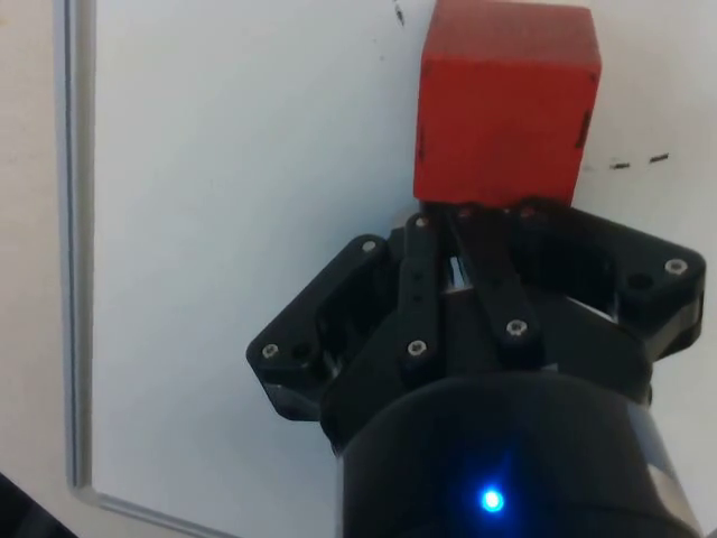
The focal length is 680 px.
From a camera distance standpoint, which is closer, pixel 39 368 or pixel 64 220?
pixel 64 220

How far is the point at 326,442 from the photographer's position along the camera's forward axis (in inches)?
15.90

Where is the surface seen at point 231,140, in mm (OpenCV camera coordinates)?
(-54, -58, 284)

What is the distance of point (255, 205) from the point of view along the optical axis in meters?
0.30

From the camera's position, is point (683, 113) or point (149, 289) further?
point (149, 289)

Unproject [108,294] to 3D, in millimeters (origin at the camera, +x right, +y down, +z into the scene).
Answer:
(-131, 7, 355)

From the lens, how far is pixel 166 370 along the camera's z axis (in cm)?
38.6

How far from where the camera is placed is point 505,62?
0.605 feet

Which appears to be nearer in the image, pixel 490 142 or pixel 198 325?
pixel 490 142

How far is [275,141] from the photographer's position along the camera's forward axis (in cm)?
28.0

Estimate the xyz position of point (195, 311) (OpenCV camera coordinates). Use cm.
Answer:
(-8.5, 1.5, 35.2)

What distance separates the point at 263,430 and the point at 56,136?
20.1cm

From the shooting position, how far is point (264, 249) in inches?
12.52

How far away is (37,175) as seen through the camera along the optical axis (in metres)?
0.32

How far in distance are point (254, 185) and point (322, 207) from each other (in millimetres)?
31

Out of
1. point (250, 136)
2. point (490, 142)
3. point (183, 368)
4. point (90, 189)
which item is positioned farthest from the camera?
point (183, 368)

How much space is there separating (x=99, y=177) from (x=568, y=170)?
0.686 feet

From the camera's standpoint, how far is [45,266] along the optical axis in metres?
0.35

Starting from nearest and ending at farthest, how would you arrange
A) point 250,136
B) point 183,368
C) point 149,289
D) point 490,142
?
point 490,142 → point 250,136 → point 149,289 → point 183,368

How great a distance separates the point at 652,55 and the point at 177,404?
30.8cm

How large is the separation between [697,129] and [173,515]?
411mm

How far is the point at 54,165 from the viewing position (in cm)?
31.0
